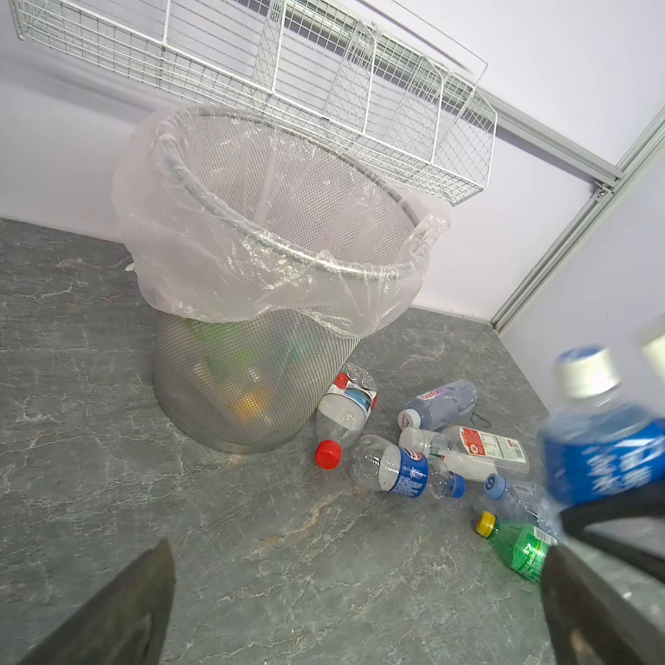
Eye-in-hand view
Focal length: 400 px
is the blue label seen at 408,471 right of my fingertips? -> Yes
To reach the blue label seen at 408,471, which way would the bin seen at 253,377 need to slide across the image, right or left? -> right
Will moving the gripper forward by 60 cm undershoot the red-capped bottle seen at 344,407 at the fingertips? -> No
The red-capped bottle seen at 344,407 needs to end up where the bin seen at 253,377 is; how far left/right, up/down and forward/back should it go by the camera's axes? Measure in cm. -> 8.6 to the left, 4.9 up and 16.1 back
